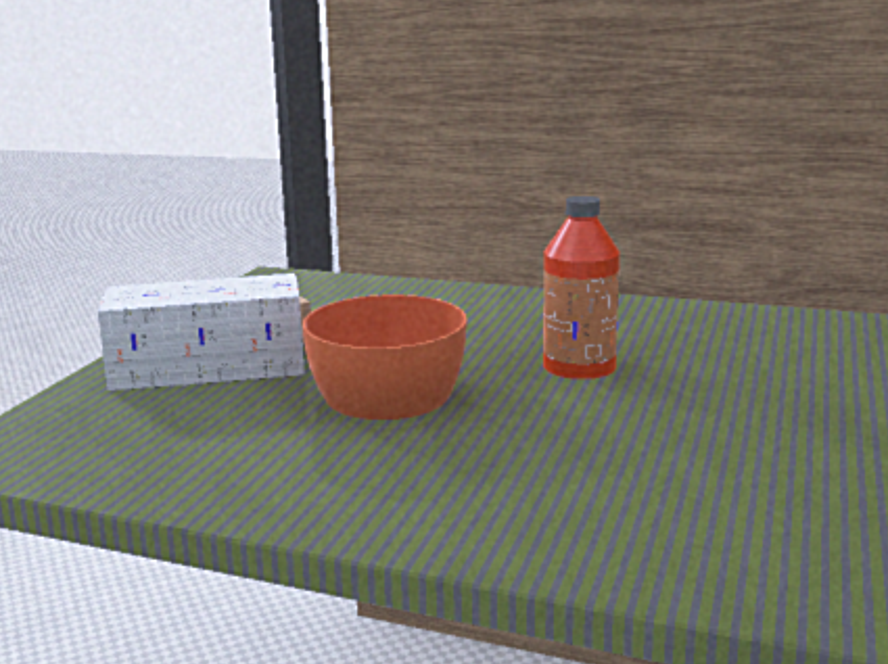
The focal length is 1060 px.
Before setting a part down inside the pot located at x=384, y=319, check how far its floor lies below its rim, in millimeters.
62

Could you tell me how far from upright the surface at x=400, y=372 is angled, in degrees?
8

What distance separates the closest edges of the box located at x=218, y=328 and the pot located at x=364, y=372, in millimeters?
22

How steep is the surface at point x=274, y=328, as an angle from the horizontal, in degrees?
90

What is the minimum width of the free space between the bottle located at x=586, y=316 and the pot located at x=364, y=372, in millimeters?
83

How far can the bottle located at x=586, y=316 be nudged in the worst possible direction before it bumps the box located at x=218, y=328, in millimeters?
226

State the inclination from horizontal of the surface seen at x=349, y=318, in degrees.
84

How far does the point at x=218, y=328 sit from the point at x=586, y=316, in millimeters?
335

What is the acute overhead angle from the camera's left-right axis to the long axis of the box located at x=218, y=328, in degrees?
10

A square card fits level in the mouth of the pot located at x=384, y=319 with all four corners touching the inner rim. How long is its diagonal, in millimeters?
139

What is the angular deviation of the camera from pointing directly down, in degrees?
70

